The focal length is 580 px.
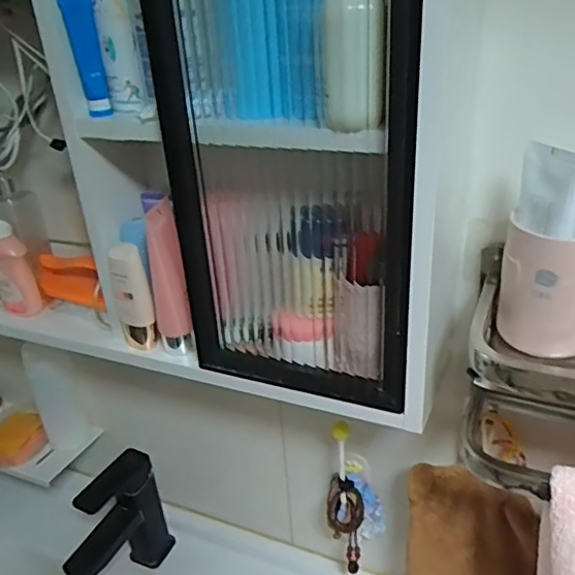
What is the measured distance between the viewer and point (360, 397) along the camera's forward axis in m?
0.50

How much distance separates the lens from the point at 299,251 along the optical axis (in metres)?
0.58

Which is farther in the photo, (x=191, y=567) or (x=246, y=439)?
(x=246, y=439)

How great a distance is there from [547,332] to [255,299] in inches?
12.46

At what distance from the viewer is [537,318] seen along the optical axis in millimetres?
431

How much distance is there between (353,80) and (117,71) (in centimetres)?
24.8

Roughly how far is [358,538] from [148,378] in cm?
37.4

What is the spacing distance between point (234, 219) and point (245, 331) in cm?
13.3

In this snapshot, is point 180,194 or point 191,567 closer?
point 180,194

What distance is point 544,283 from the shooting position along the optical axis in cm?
41.4

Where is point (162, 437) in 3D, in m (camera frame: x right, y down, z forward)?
(-0.192, 0.231, 0.892)

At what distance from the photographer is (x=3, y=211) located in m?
0.66

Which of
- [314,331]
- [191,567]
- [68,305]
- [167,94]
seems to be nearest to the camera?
[167,94]

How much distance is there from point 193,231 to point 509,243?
0.838ft

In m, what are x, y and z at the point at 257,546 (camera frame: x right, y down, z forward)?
(-0.041, 0.358, 0.791)

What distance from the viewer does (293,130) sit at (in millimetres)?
416

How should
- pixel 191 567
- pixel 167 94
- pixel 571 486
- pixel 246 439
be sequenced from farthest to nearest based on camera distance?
pixel 246 439 > pixel 191 567 > pixel 167 94 > pixel 571 486

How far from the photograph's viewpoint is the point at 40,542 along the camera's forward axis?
82.3cm

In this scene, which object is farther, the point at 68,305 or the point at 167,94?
the point at 68,305

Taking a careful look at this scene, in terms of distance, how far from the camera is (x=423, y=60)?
0.36 meters

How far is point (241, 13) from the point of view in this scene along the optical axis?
41.1 centimetres

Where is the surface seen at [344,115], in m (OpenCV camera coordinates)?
(0.039, -0.116, 0.398)

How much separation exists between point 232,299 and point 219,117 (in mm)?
258
